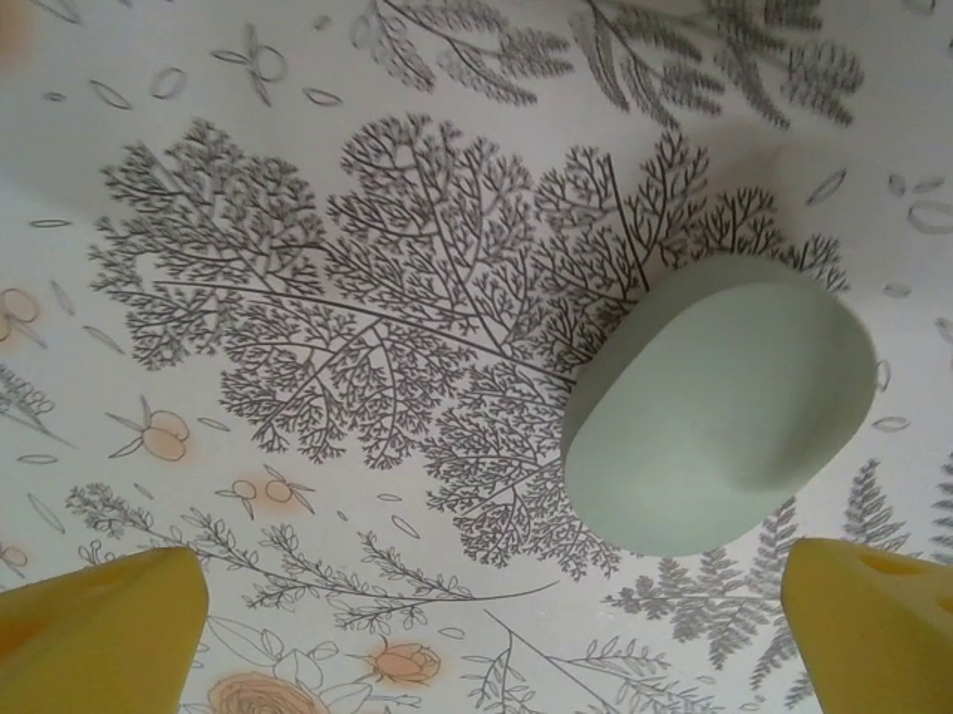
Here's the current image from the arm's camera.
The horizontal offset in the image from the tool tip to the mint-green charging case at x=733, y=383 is 4 cm to the right.
